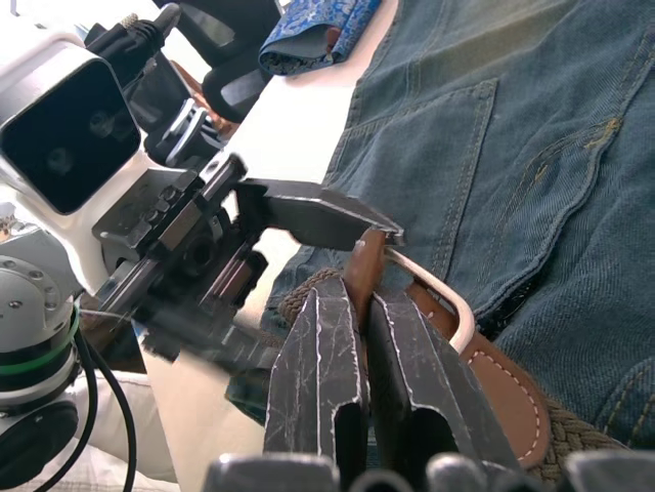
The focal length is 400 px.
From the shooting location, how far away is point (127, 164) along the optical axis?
15.0 centimetres

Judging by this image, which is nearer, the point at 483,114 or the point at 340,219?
the point at 340,219

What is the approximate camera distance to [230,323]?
0.157 metres

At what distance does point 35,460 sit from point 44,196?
235mm

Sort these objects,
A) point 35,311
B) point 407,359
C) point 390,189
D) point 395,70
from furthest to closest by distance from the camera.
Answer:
point 395,70 → point 390,189 → point 35,311 → point 407,359

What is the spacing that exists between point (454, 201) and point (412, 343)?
0.192 meters

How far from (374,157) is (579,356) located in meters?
0.212

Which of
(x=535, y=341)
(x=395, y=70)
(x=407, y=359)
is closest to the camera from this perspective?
(x=407, y=359)

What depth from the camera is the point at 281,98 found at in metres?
0.580

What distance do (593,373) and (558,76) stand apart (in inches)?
6.87

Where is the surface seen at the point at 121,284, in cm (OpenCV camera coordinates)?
(-7.1, 1.3, 13.7)

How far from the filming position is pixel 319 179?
1.260ft

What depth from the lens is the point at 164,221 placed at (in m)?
0.141

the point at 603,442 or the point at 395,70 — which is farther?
the point at 395,70

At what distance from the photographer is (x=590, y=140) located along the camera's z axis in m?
0.197

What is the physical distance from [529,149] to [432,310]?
0.521ft

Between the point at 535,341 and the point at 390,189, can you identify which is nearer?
the point at 535,341

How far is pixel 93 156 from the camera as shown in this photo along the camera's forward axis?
13.1 cm

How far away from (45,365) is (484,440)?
27.9 centimetres

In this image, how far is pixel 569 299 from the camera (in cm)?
16.8

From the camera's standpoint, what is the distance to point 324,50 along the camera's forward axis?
529 millimetres

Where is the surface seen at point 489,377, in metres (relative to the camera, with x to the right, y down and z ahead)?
(0.043, 0.035, 0.106)

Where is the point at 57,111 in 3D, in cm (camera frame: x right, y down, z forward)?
(-7.8, -3.9, 11.5)
